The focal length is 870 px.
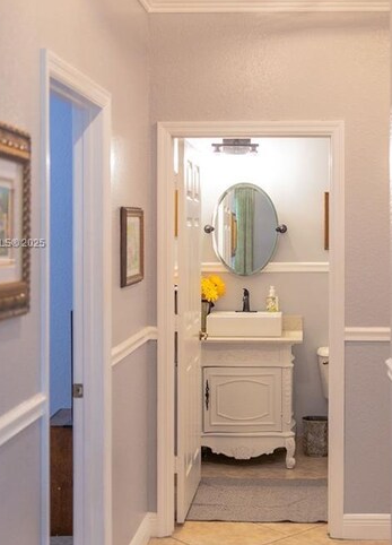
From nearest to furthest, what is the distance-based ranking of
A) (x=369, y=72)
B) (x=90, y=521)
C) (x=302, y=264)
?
(x=90, y=521) → (x=369, y=72) → (x=302, y=264)

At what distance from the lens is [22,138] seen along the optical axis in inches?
91.2

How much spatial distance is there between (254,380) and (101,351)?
2361mm

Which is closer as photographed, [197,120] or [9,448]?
[9,448]

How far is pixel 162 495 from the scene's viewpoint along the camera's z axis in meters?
4.38

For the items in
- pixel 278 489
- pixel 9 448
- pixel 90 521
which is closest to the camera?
pixel 9 448

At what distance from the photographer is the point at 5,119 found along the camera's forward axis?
2.23 meters

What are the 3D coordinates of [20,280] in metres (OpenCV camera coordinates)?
(-0.46, 0.02, 2.31)

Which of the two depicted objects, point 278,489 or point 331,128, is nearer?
point 331,128

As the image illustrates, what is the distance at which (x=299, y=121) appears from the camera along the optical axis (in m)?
4.25

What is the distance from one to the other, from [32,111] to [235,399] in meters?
3.46

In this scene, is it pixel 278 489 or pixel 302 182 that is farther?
pixel 302 182

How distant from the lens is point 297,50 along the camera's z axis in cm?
424

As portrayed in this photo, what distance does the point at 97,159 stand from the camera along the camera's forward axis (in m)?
3.35

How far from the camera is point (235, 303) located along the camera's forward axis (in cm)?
626

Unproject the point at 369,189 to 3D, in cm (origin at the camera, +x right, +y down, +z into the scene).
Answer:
(86, -41, 424)

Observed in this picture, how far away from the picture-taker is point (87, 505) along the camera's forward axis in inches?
133

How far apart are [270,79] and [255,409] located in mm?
2263

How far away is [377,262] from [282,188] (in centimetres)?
213

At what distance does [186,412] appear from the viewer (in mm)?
4630

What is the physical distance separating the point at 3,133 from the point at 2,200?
0.16 meters

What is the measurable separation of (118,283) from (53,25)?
49.7 inches

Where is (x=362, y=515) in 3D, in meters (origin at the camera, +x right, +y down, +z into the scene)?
(0.82, 1.20, 4.31)
